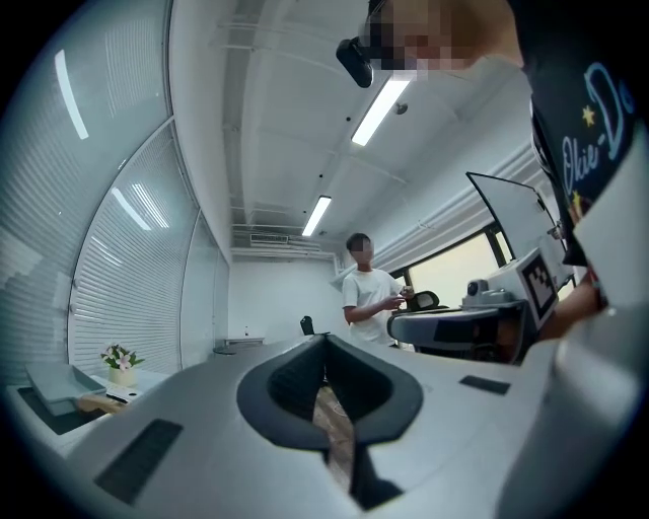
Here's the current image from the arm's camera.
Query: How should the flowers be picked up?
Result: Gently by the pot, keeping it upright.
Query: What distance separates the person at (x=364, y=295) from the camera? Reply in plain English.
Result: The depth is 1.21 metres.
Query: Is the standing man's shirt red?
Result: No, his shirt is white.
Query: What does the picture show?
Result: A fisheye view of a bright office-like room with white work surfaces, a potted plant with flowers, a person standing by the windows and another person leaning in close at the right.
